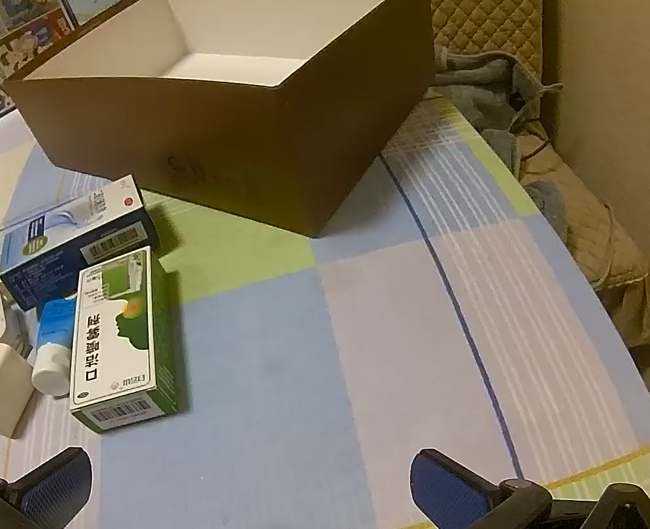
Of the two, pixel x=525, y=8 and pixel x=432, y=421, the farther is pixel x=525, y=8.
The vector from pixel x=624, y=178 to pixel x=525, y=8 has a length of 14 inches.
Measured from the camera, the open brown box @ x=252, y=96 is 11 inches away.
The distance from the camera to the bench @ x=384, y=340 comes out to 11 inches.
